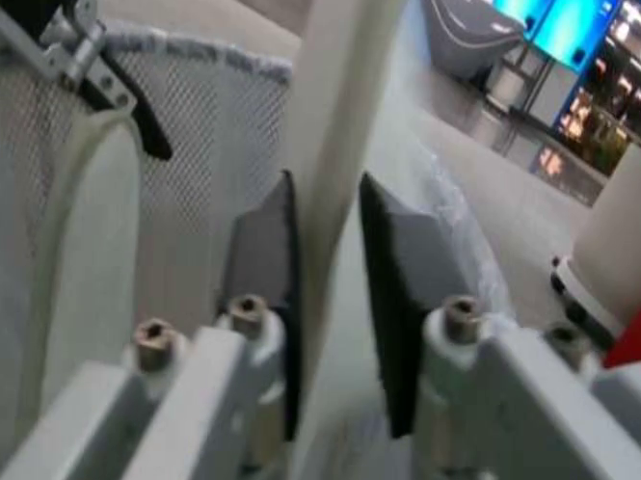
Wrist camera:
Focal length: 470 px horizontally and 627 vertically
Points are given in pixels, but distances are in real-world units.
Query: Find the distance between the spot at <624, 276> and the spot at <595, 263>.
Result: 0.11m.
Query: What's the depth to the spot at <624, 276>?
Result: 1.61m.
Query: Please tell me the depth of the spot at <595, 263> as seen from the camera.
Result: 1.70m.
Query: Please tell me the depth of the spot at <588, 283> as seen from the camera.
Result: 1.71m.
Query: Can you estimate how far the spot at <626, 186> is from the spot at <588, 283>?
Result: 0.28m.
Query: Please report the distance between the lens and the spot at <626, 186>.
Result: 1.66m.
